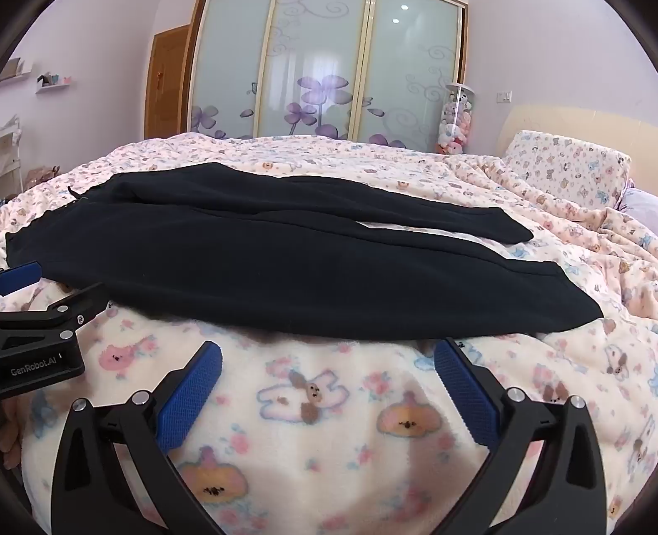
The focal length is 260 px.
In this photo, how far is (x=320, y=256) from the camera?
227 mm

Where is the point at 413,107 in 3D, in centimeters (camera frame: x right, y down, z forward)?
(74.0, -139.4, 184.3)

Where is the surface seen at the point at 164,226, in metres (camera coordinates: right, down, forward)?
(-0.185, -0.046, 0.245)

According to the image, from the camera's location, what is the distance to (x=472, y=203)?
0.48m

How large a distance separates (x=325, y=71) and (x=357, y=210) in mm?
2112

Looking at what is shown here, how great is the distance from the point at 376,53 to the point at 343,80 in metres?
0.41

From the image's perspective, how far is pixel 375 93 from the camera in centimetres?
180.7

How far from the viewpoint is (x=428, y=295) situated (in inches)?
7.59

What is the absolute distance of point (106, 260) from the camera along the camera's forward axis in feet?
0.58

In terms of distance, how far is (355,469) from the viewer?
8.1 cm

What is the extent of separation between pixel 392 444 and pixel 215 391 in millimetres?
88

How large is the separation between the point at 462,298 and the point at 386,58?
2.34m

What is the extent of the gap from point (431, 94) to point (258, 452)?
2.50 meters

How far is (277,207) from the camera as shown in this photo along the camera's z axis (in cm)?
31.3

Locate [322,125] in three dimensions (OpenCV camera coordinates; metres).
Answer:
(-0.058, -1.222, 1.979)

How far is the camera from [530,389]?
10.8 centimetres

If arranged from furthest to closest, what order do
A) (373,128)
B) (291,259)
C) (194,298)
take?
1. (373,128)
2. (291,259)
3. (194,298)

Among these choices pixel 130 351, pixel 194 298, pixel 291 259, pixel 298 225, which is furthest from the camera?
pixel 298 225

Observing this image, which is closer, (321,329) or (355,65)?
(321,329)

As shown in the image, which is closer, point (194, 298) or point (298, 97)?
point (194, 298)

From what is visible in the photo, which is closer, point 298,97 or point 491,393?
point 491,393

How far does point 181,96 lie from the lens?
1.76 metres

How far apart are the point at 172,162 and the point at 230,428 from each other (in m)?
0.82
